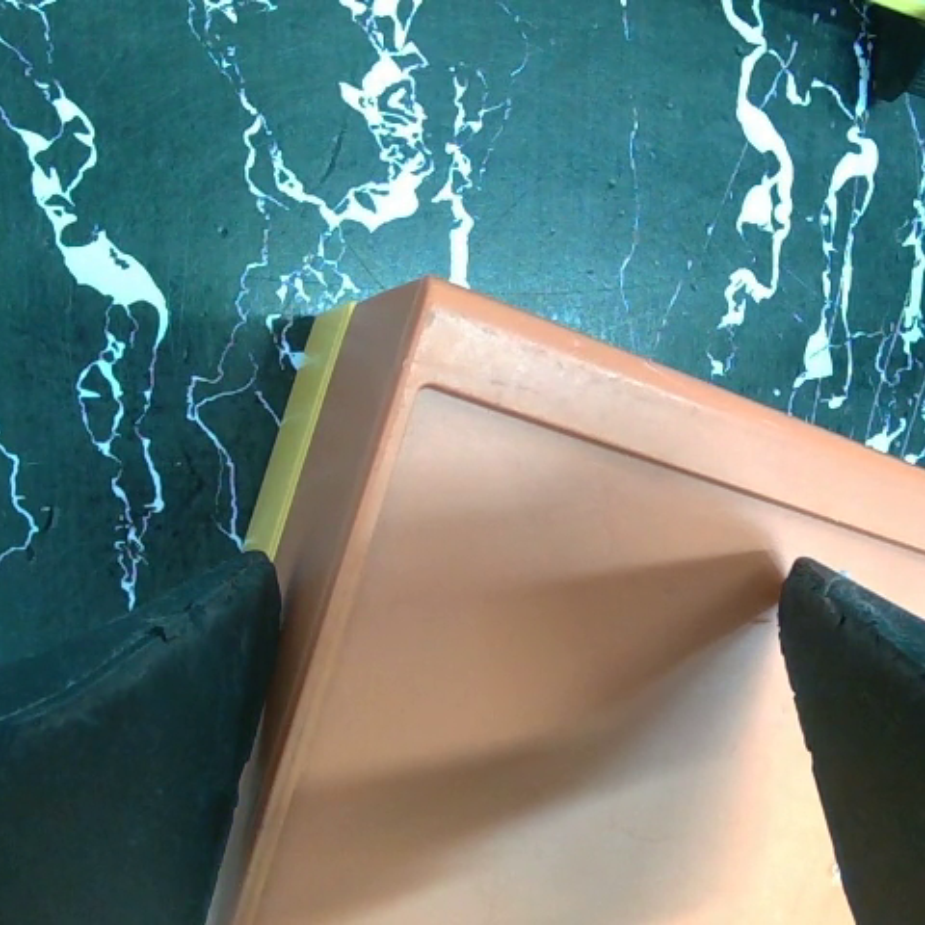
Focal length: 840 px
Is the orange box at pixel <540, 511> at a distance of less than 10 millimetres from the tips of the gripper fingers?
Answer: No.
